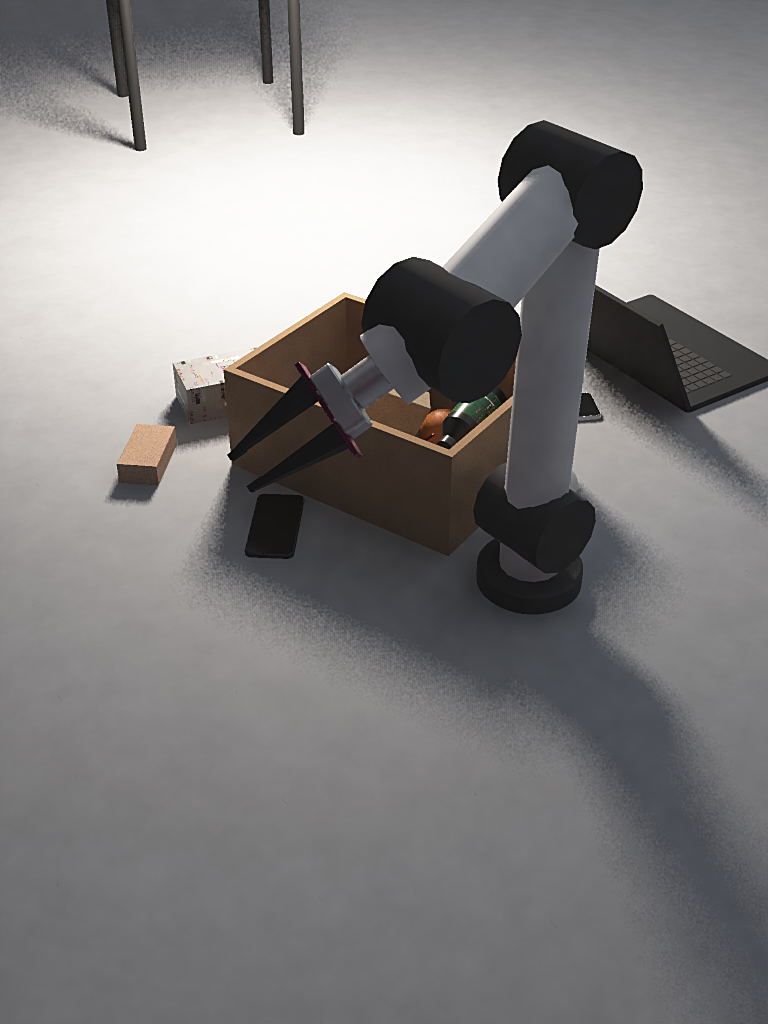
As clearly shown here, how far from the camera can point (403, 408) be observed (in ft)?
6.434

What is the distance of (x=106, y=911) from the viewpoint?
1372mm

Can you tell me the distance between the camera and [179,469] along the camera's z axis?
2020mm

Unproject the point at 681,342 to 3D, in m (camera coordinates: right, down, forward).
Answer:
(0.526, -0.300, 2.311)

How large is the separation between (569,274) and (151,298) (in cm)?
119.0

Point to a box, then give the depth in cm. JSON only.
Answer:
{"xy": [146, 454], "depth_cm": 199.1}

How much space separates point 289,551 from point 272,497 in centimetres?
13.3

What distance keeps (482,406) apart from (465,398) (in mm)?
664

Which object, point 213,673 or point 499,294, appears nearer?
point 499,294

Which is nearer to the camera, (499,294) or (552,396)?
(499,294)

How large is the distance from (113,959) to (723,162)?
2347mm

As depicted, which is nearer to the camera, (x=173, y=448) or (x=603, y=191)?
(x=603, y=191)

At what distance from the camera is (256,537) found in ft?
6.133

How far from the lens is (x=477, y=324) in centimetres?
125.3

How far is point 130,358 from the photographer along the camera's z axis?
2.292m

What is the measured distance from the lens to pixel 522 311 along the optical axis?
155.0 centimetres

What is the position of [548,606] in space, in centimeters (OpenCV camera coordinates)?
(21.9, 12.6, 173.8)

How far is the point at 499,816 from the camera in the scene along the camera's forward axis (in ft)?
4.831
